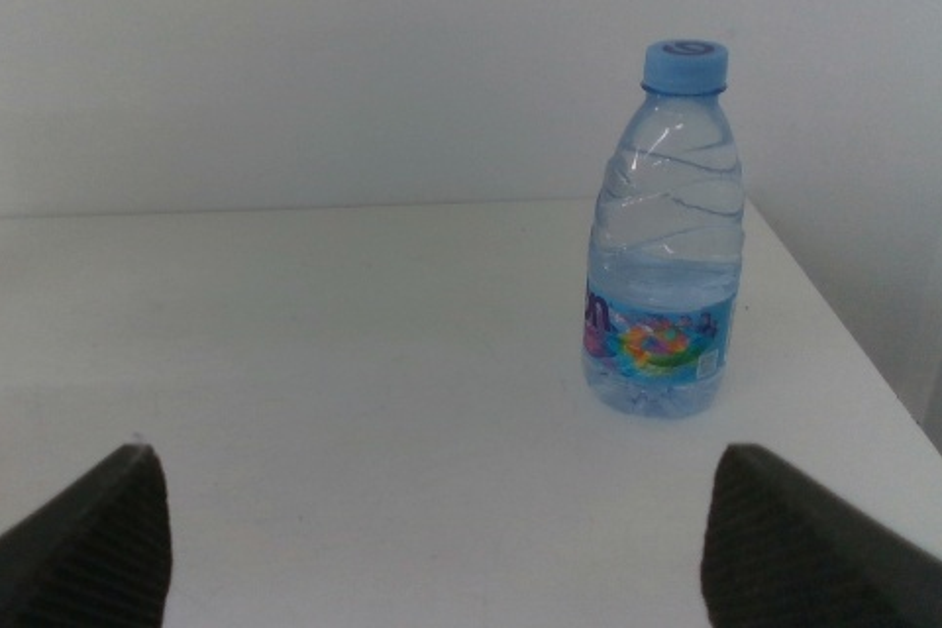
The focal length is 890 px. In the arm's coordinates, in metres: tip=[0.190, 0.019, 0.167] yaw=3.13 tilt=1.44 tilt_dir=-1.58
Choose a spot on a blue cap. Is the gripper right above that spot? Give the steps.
Blue cap: pixel (685, 61)
Going straight down, the gripper lands: below the picture
Error right in the picture: about 0.102 m
Error up in the picture: about 0.240 m
Picture right, in the arm's axes = (cos(yaw), sin(yaw)) = (cos(3.13), sin(3.13)) = (-1.000, 0.012)
Picture up, in the arm's axes = (-sin(yaw), cos(yaw)) = (-0.012, -1.000)
Move = error right * picture right + error up * picture up = 0.102 * (-1.000, 0.012) + 0.240 * (-0.012, -1.000) = (-0.105, -0.239) m
Target = tip + move = (0.190, 0.019) + (-0.105, -0.239) = (0.085, -0.220) m
Length of the move = sqrt((-0.105)^2 + (-0.239)^2) = 0.261 m
Lined up (within 0.02 m)? 0.261 >= 0.02, so no
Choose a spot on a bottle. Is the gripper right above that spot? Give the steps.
Bottle: pixel (668, 228)
Going straight down, the gripper lands: below the picture
Error right in the picture: about 0.103 m
Error up in the picture: about 0.239 m
Picture right, in the arm's axes = (cos(yaw), sin(yaw)) = (cos(3.13), sin(3.13)) = (-1.000, 0.012)
Picture up, in the arm's axes = (-sin(yaw), cos(yaw)) = (-0.012, -1.000)
Move = error right * picture right + error up * picture up = 0.103 * (-1.000, 0.012) + 0.239 * (-0.012, -1.000) = (-0.106, -0.238) m
Target = tip + move = (0.190, 0.019) + (-0.106, -0.238) = (0.084, -0.219) m
Length of the move = sqrt((-0.106)^2 + (-0.238)^2) = 0.261 m
Lined up (within 0.02 m)? 0.261 >= 0.02, so no
